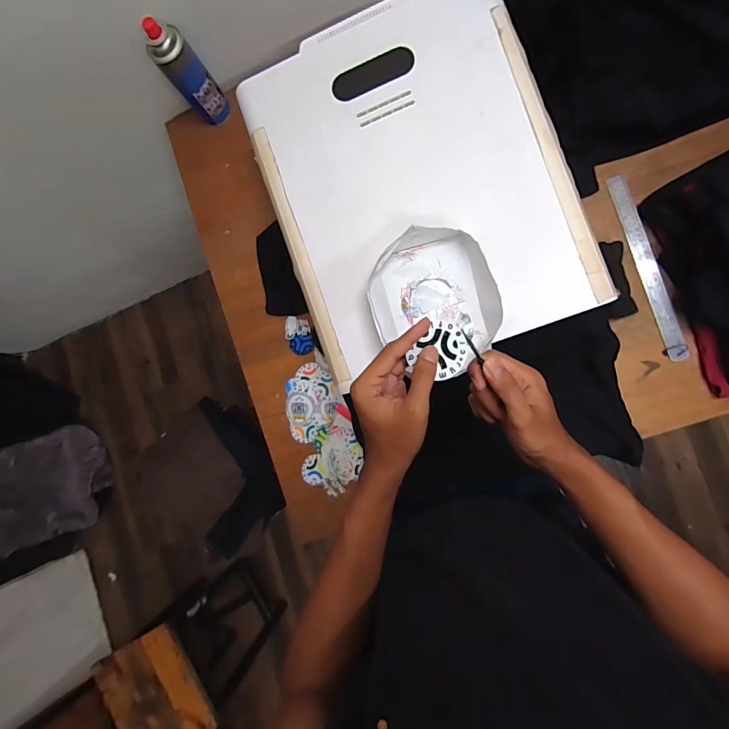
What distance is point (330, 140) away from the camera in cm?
58.0

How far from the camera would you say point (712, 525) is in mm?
1326

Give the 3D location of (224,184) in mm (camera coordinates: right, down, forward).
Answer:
(-290, -371, 809)

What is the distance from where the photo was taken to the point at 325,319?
57.9 cm

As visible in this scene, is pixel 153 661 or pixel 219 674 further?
pixel 219 674

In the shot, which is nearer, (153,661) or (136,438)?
(153,661)

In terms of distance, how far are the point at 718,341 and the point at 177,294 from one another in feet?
5.722

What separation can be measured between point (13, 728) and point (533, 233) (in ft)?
6.411

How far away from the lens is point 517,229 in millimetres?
530

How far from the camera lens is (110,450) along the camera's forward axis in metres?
1.749

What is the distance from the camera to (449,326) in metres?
0.374

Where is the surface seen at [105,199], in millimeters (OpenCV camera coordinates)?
(-1108, -704, 1671)

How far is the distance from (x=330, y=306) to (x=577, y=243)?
347 mm

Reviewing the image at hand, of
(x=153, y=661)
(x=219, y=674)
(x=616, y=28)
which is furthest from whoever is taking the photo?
(x=219, y=674)

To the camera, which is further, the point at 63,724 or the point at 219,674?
the point at 219,674

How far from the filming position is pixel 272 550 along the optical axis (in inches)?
59.30

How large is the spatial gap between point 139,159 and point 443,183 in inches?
70.03

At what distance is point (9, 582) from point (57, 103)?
1.765 meters

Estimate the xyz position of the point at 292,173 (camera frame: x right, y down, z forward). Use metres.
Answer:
(-0.109, -0.287, 0.588)

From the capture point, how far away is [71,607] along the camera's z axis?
4.592 feet

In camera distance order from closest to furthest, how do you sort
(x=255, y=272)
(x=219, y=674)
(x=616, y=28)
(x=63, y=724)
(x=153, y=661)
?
(x=616, y=28), (x=255, y=272), (x=153, y=661), (x=63, y=724), (x=219, y=674)

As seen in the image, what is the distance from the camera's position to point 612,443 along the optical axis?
65.0cm

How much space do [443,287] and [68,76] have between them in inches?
72.56
